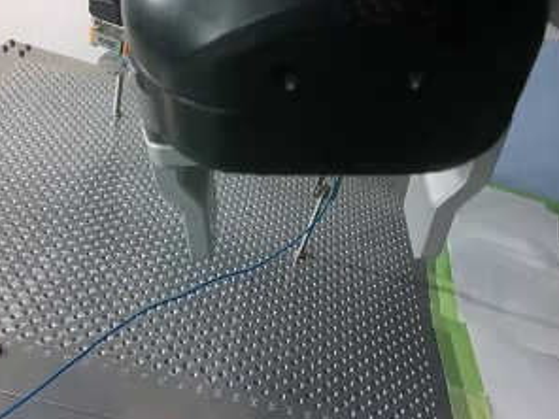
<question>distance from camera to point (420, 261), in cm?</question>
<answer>Maybe 89.0 cm.</answer>
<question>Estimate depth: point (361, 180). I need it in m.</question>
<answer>Estimated at 1.040 m.</answer>
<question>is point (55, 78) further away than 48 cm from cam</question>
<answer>yes</answer>
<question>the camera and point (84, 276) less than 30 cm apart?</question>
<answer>no</answer>
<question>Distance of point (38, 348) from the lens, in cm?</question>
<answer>It's roughly 58.4 cm from the lens.</answer>
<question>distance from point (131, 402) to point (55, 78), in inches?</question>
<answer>Looks like 26.5 in.</answer>
